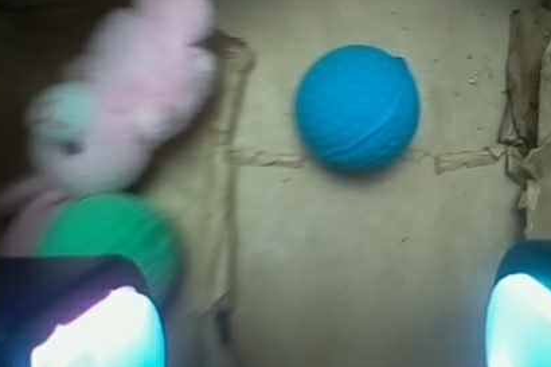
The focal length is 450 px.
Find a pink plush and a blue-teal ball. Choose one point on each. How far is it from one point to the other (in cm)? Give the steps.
Pink plush: at (125, 97), depth ≈ 13.2 cm
Blue-teal ball: at (358, 106), depth ≈ 12.9 cm
Difference in the image plane ≈ 6.9 cm
Depth difference = 13.2 − 12.9 = 0.3 cm
Total distance = √(difference in the image plane² + depth difference²) = √(6.9² + 0.3²) = 6.9 cm
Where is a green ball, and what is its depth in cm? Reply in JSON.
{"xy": [112, 235], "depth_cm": 12.3}
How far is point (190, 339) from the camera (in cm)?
13.6
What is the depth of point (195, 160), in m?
0.157
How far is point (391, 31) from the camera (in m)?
0.172
